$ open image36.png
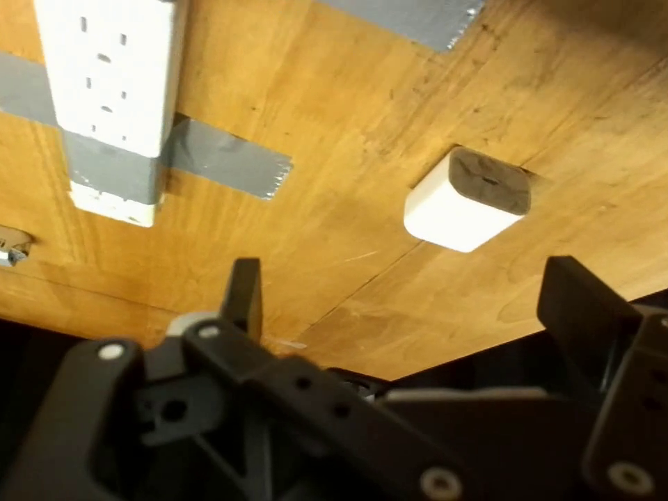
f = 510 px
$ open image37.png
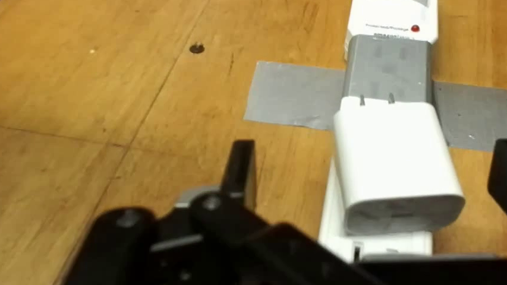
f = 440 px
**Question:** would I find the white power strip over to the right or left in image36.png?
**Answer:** Left

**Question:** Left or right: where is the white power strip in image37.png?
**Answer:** Right

